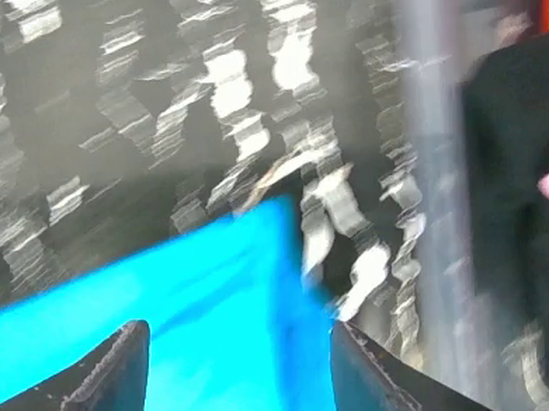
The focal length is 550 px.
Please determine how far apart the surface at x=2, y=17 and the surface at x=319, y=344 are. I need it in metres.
0.241 m

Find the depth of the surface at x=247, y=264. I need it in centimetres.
27.8 cm

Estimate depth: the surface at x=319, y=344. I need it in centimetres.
27.4 cm

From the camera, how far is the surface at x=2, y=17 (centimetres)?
29.6 cm

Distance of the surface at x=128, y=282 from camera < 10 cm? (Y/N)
N

